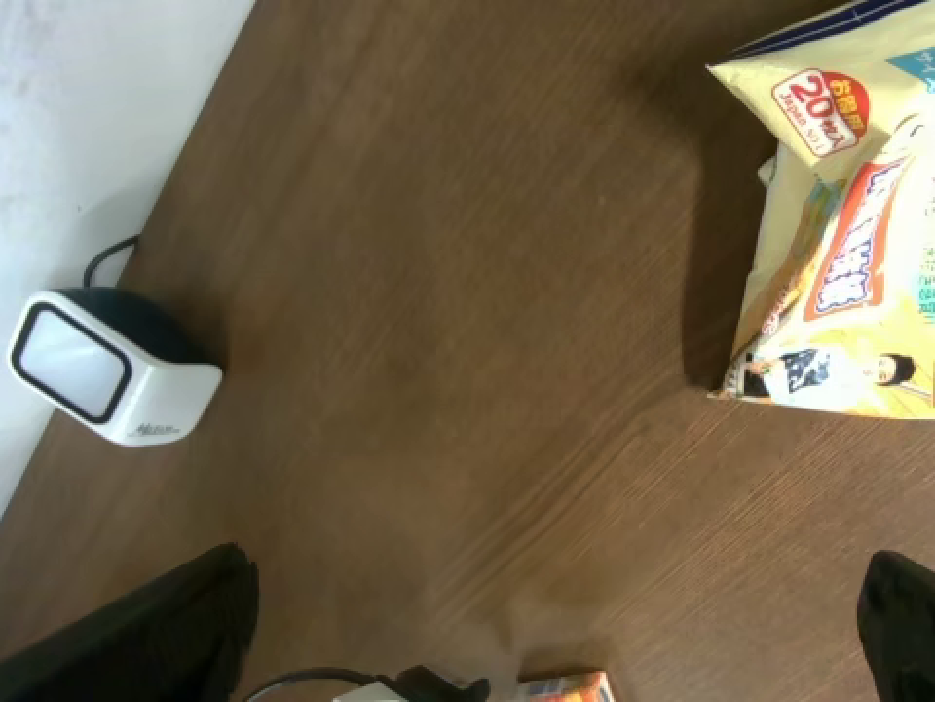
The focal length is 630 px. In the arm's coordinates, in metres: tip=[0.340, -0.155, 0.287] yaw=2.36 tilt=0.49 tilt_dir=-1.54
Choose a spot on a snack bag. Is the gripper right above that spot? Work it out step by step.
Snack bag: at (879, 86)
Where the gripper would land: (732, 371)
Error right in the image ≈ 0.057 m
Error up in the image ≈ 0.120 m
Image right, in the arm's axes = (cos(yaw), sin(yaw)) = (cos(2.36), sin(2.36)) = (-0.710, 0.704)
Image up, in the arm's axes = (-sin(yaw), cos(yaw)) = (-0.704, -0.710)
Move = error right × image right + error up × image up = 0.057 × (-0.710, 0.704) + 0.120 × (-0.704, -0.710) = (-0.125, -0.045) m
Goal = tip + move = (0.340, -0.155) + (-0.125, -0.045) = (0.215, -0.200) m
Length of the move = √((-0.125)² + (-0.045)²) = 0.133 m
Lined up (within 0.02 m)? 0.133 ≥ 0.02, so no
